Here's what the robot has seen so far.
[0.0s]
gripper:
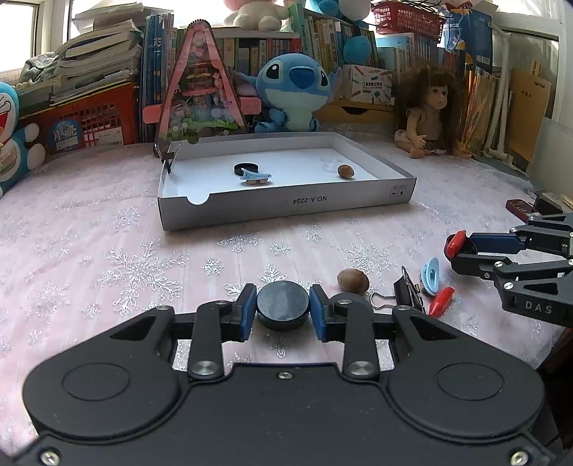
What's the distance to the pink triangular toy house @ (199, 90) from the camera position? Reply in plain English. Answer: From the viewpoint of this photo, the pink triangular toy house @ (199, 90) is 42.0 cm away.
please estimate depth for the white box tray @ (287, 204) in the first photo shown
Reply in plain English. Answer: Relative to the camera, the white box tray @ (287, 204) in the first photo shown sits at a depth of 26.5 cm.
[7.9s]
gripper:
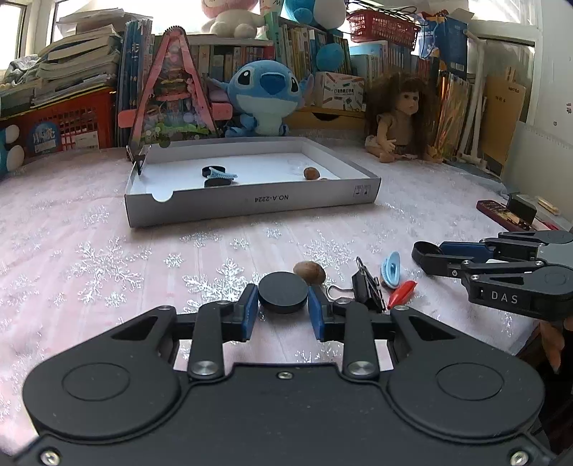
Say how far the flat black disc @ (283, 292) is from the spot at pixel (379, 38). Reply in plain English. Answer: The segment joining the flat black disc @ (283, 292) and the spot at pixel (379, 38) has a length of 77.0 cm.
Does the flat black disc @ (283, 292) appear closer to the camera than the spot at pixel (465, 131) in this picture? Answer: Yes.
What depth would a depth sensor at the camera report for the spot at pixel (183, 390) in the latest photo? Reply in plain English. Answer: The spot at pixel (183, 390) in the latest photo has a depth from the camera of 5.1 cm.
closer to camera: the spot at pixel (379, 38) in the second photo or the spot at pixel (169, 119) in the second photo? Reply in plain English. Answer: Comparing how far the spot at pixel (379, 38) in the second photo and the spot at pixel (169, 119) in the second photo are from the camera, the nearer is the spot at pixel (169, 119) in the second photo.
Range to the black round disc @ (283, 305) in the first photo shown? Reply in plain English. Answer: The distance between the lens and the black round disc @ (283, 305) in the first photo shown is 14.4 cm.
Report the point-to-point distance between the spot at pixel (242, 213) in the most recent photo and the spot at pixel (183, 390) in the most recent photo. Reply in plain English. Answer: The estimated distance from the spot at pixel (183, 390) in the most recent photo to the spot at pixel (242, 213) in the most recent photo is 22.9 cm.
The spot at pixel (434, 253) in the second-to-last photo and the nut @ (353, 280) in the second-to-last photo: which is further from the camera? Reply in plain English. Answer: Out of the spot at pixel (434, 253) in the second-to-last photo and the nut @ (353, 280) in the second-to-last photo, the one further from the camera is the spot at pixel (434, 253) in the second-to-last photo.
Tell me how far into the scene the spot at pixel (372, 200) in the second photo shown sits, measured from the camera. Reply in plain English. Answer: In camera coordinates, the spot at pixel (372, 200) in the second photo shown has a depth of 34.3 cm.
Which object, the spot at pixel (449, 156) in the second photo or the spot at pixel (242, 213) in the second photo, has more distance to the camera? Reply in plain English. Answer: Between the spot at pixel (449, 156) in the second photo and the spot at pixel (242, 213) in the second photo, the object deeper in the scene is the spot at pixel (449, 156) in the second photo.
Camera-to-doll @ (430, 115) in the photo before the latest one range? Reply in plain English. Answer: Looking through the camera, the doll @ (430, 115) in the photo before the latest one is about 53.3 cm away.
